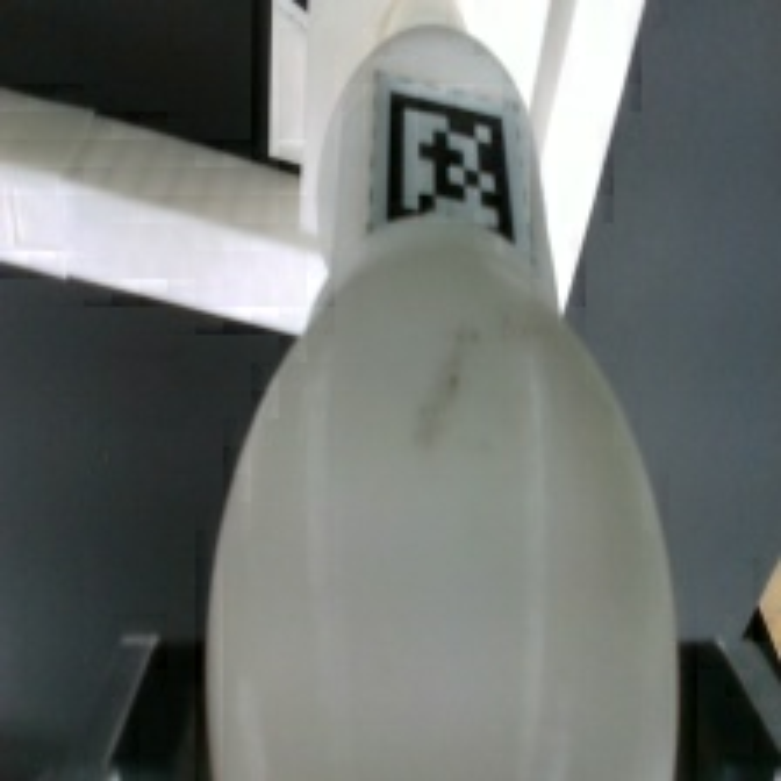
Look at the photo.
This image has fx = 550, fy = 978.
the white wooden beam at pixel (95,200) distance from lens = 18 cm
